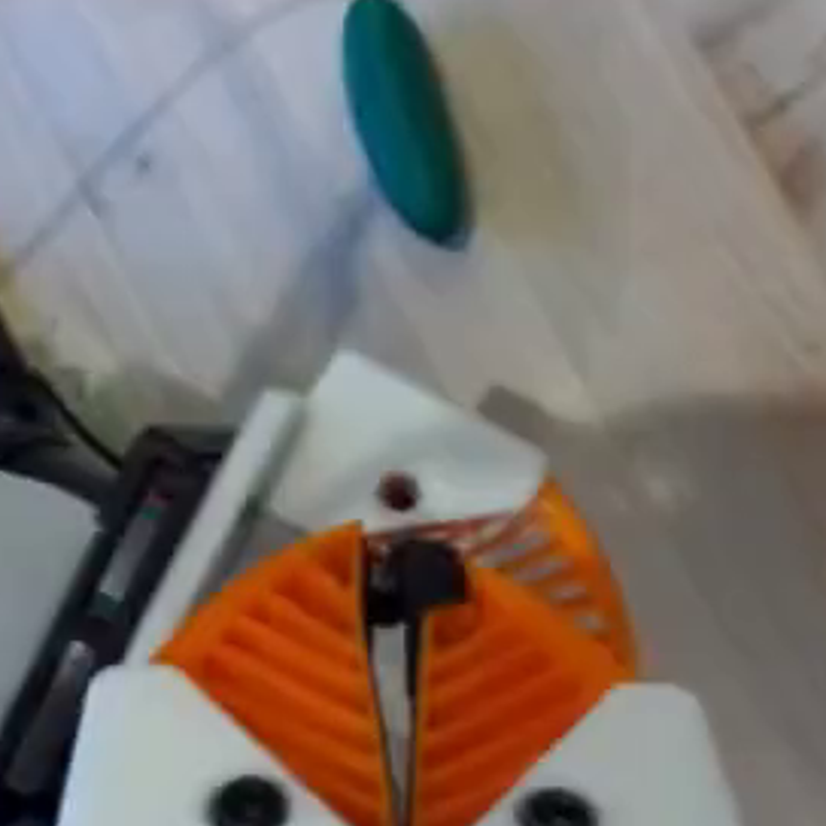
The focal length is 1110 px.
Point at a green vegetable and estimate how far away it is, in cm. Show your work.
Location: (399, 104)
Edges: (361, 135), (447, 106)
Size in pixels = sqrt((447 - 361)^2 + (135 - 106)^2) = 91 px
Actual size: about 3.2 cm
Distance = focal length * actual size / size in pixels = 1110 * 3.2 / 91 = 39.0 cm
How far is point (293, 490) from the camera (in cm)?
24.3
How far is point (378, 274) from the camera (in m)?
0.423
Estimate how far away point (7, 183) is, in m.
0.460
